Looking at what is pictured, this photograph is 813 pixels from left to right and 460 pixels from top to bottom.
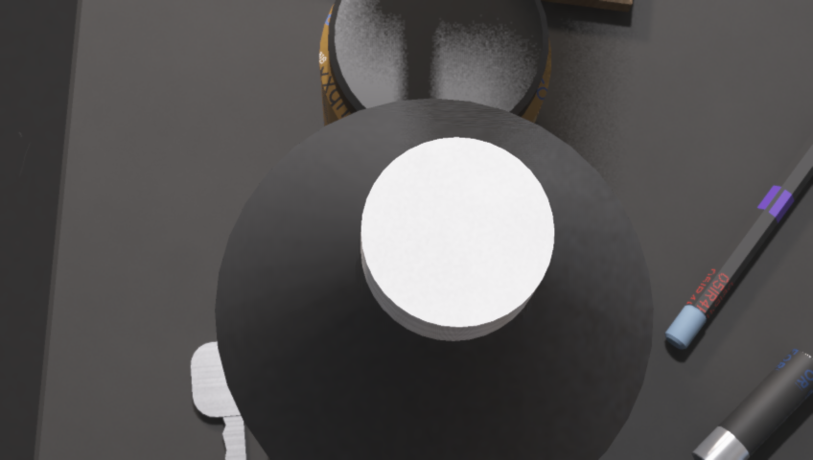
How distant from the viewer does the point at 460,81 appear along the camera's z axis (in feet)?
1.598

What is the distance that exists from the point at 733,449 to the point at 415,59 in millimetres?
173

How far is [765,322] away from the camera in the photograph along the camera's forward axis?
0.579 m

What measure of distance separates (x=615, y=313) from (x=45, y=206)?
0.925 metres

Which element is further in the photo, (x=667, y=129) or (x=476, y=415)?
(x=667, y=129)

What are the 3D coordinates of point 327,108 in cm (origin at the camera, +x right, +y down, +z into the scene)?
(-2.4, -3.7, 52.0)

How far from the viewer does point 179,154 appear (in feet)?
1.919

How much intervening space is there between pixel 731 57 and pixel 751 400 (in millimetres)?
122

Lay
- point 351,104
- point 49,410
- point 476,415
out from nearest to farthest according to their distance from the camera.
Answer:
1. point 476,415
2. point 351,104
3. point 49,410

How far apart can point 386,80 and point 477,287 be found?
0.757ft

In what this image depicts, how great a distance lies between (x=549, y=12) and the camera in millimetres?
599

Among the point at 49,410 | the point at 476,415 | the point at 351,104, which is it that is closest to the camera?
the point at 476,415

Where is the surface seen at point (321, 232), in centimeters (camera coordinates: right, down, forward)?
(-1.5, 0.0, 30.4)

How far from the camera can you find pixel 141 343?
1.874ft

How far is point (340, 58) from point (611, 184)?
0.452ft

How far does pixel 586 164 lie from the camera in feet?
1.135

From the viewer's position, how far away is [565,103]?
23.32 inches

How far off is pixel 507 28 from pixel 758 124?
14.0cm

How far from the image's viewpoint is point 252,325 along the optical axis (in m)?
0.324

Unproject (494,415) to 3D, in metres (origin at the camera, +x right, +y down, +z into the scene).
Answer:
(0.016, 0.033, 0.303)

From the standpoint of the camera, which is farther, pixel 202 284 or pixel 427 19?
pixel 202 284

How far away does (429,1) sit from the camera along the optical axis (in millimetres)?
492

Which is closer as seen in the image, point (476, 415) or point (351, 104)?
point (476, 415)
